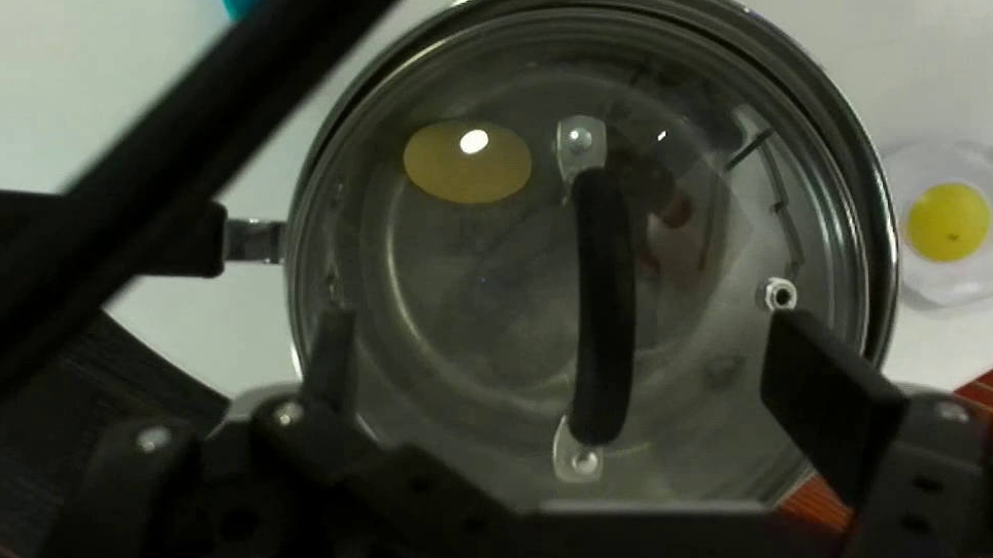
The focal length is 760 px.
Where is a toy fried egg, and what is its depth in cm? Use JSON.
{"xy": [951, 220], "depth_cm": 30.0}
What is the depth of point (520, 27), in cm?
23.8
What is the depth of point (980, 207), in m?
0.299
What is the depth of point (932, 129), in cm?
30.1
